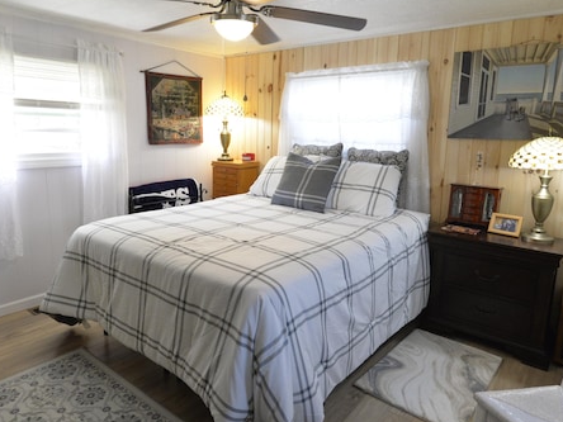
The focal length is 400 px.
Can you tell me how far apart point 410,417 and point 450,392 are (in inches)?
13.5

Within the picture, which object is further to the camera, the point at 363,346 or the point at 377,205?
the point at 377,205

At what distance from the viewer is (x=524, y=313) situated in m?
2.53

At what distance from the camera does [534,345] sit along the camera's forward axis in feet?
8.23

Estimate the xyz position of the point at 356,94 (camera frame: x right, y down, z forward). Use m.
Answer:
(0.64, -1.00, 3.45)

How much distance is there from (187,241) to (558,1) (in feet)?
8.45

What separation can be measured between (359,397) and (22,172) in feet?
9.05

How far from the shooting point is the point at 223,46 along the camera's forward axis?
383 centimetres

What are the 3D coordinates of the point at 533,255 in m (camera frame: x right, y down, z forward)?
(1.47, 0.26, 2.44)

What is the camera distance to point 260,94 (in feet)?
13.5

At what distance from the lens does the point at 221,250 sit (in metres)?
2.01

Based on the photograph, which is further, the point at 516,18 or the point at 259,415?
the point at 516,18

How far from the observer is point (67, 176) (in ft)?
10.4

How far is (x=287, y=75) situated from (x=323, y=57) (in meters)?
0.40

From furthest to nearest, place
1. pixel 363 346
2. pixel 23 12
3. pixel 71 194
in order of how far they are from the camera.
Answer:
pixel 71 194
pixel 23 12
pixel 363 346

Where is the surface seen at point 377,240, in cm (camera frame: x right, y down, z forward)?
(55, 17, 236)

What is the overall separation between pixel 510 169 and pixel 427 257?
33.0 inches

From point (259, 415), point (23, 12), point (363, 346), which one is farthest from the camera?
point (23, 12)

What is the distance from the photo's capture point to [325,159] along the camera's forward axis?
319 centimetres

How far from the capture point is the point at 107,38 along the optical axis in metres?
3.27

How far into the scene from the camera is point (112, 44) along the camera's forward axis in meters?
3.27

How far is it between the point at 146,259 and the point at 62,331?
1253 millimetres
